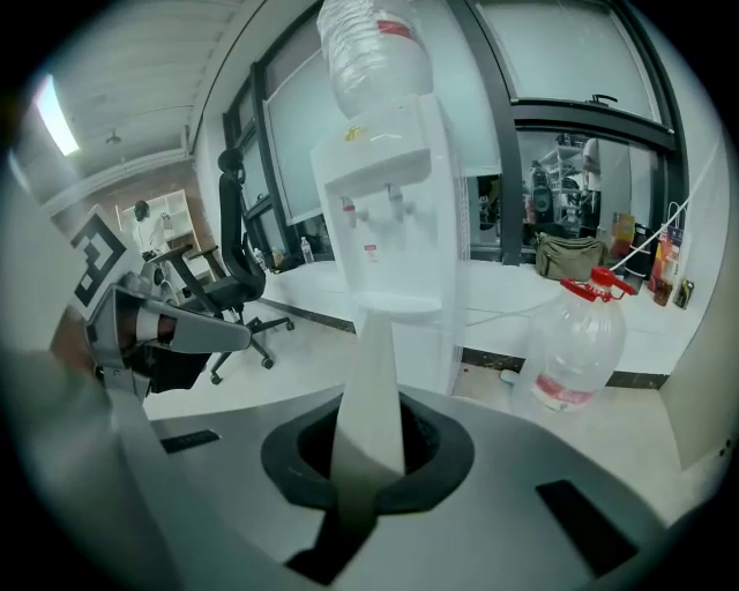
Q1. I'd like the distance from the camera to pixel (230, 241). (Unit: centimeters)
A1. 74.3

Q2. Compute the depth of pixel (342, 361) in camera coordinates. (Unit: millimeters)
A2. 878

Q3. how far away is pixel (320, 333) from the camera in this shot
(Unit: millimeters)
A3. 1158

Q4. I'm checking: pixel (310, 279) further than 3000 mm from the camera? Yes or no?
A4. No.

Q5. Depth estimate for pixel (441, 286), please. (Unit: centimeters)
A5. 33.4

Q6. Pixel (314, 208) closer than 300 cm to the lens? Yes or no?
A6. Yes.

